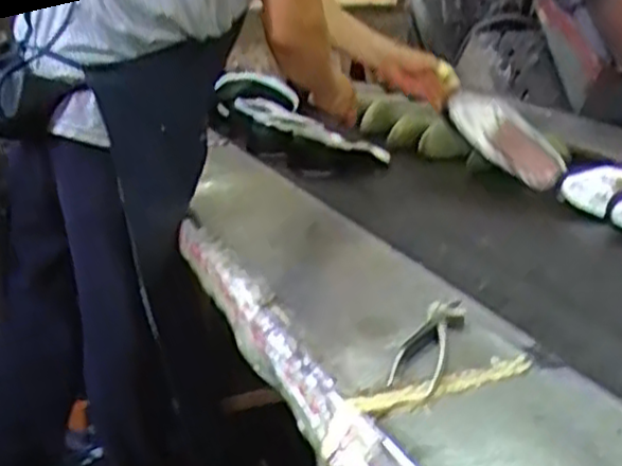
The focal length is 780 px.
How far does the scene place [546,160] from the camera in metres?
1.39

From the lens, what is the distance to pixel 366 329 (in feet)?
2.66

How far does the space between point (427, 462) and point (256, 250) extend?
1.641 ft

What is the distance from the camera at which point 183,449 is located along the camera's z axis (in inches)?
63.92

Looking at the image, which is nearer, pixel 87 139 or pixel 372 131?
pixel 87 139

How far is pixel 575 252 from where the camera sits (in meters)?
1.21

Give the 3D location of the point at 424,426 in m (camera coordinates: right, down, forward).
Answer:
(0.099, 0.168, 0.684)

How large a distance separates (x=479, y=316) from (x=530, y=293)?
0.642 feet

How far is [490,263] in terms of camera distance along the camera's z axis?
1.13m

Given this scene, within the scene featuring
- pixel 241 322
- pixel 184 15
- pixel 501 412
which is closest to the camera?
pixel 501 412

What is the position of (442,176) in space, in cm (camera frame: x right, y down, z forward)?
(26.1, -11.3, 156.4)

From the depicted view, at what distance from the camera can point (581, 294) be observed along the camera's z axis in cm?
104.4

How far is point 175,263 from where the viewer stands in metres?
1.22

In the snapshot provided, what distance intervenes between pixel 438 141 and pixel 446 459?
3.365 ft

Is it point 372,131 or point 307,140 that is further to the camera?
point 372,131

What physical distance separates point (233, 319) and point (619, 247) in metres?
0.65

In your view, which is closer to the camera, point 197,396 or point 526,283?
point 526,283

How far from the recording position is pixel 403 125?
168.2 centimetres

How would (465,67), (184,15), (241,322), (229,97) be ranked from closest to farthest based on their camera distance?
(241,322) → (184,15) → (229,97) → (465,67)

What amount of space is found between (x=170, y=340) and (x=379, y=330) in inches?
27.41

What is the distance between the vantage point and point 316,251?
3.636 feet

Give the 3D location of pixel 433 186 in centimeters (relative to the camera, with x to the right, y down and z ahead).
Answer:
(23.2, -8.7, 148.6)

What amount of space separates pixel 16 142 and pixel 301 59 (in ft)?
1.47
